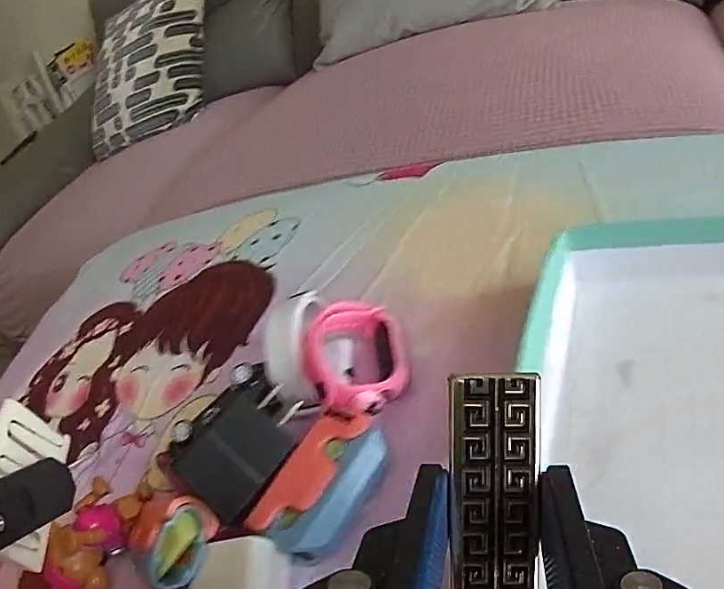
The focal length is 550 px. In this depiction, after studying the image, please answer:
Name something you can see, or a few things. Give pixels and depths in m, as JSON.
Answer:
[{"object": "orange-and-blue toy", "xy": [323, 493], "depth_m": 0.213}, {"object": "black block", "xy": [234, 452], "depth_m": 0.232}]

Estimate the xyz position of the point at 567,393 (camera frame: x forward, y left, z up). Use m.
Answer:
(0.209, -0.083, -0.041)

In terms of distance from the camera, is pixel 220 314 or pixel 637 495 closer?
pixel 637 495

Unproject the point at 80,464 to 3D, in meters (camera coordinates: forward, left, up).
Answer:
(0.336, 0.205, -0.111)

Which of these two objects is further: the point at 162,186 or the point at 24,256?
the point at 24,256

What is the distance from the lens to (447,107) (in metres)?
0.514

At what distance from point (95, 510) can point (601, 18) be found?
73.7 cm

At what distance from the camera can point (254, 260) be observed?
41.1cm

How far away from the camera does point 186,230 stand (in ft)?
1.776

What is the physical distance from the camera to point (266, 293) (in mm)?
369

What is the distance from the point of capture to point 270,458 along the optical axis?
9.23 inches

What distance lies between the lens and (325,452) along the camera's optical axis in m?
0.230

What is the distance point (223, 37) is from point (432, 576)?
1223 mm

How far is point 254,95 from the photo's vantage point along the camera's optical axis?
3.558ft

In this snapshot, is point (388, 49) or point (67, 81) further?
point (67, 81)

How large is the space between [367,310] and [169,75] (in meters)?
0.995

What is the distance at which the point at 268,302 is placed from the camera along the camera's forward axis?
1.182 feet

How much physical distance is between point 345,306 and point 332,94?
1.686 ft
